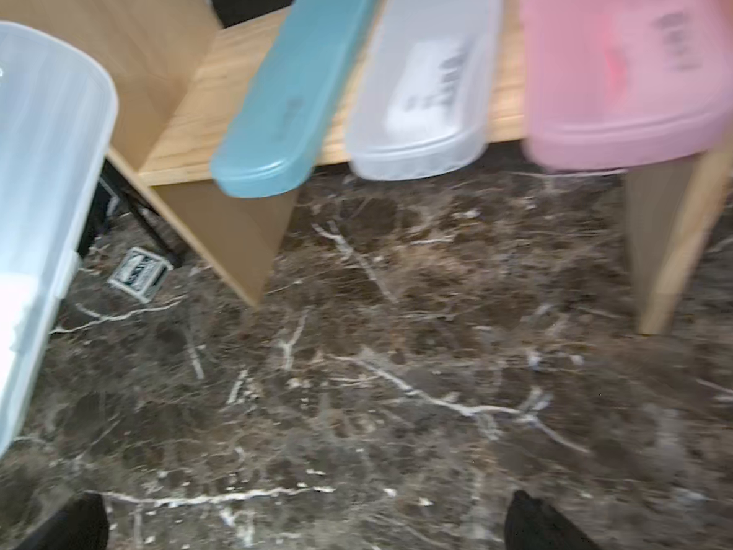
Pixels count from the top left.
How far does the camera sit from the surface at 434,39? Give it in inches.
10.3 in

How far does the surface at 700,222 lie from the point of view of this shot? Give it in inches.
10.5 in

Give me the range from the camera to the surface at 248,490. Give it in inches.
15.0 in

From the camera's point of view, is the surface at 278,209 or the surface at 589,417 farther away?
the surface at 278,209

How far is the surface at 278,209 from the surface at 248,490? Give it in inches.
12.4 in

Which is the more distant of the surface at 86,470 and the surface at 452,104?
the surface at 86,470

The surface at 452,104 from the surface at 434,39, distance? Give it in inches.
2.5 in

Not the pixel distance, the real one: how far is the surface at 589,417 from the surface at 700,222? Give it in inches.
6.0 in

